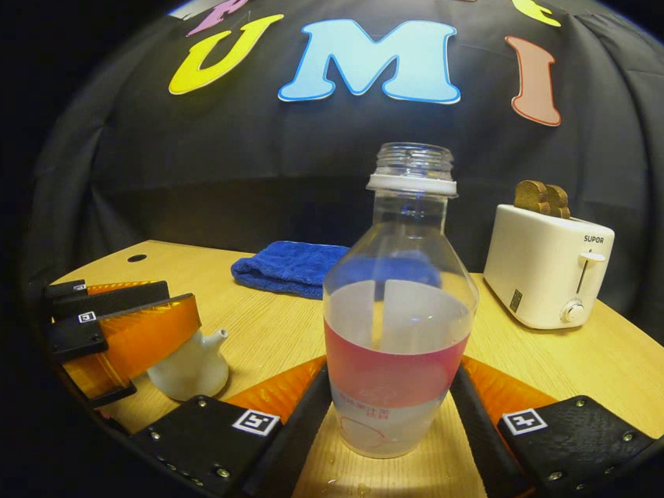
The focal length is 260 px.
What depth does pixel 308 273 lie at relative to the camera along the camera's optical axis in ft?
1.157

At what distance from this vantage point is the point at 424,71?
34.4cm

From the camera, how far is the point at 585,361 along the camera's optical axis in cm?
12.9

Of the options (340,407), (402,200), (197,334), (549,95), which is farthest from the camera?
(549,95)

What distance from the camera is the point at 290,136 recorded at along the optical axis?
0.437 metres

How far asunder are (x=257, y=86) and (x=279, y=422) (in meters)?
0.608

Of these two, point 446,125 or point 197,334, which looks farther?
point 446,125

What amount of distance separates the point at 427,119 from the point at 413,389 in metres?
0.471

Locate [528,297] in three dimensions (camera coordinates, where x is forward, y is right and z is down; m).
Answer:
(0.217, 0.227, 0.067)

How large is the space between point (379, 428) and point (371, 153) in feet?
1.460

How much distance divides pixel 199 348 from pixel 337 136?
16.84 inches

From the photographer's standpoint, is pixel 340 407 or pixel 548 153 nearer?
pixel 340 407

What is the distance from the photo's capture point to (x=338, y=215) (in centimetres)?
46.6

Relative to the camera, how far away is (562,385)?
0.115 metres

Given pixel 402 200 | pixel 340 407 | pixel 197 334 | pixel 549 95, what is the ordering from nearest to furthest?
pixel 402 200, pixel 340 407, pixel 197 334, pixel 549 95

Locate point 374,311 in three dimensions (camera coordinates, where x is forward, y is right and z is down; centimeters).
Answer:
(7.6, 1.3, 2.3)

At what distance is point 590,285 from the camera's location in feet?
0.538

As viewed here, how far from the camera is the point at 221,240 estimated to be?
0.554 m

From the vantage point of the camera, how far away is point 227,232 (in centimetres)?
54.1

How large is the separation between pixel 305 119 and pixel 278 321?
405 millimetres

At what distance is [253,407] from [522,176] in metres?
0.553

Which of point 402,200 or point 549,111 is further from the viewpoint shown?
point 549,111

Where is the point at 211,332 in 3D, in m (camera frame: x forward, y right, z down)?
(0.249, -0.146, 0.105)
